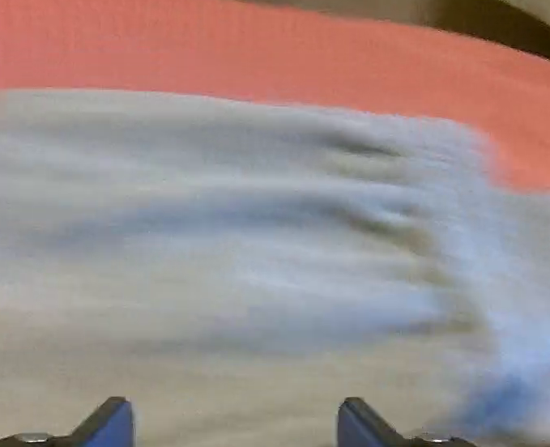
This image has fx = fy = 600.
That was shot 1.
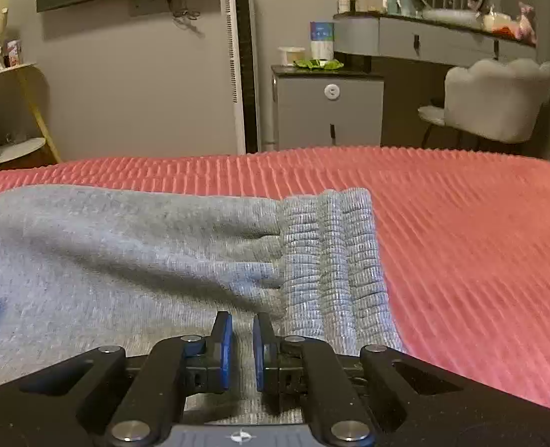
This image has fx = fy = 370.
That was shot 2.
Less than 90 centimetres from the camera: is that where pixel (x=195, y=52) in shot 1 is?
Yes
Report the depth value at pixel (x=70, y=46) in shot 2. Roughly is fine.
155 centimetres
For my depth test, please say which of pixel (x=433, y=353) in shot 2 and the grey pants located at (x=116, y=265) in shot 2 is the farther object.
Pixel (x=433, y=353) in shot 2
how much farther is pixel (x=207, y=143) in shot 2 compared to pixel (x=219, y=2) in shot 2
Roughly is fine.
31 centimetres
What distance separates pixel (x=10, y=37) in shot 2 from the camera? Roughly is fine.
146 centimetres
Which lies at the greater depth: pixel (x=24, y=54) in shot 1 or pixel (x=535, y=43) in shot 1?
Pixel (x=535, y=43) in shot 1
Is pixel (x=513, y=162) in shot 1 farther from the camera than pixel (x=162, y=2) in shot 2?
No
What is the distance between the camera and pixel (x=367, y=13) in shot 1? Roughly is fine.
151 centimetres
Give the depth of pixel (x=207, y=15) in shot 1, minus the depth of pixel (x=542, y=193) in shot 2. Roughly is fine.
17 centimetres
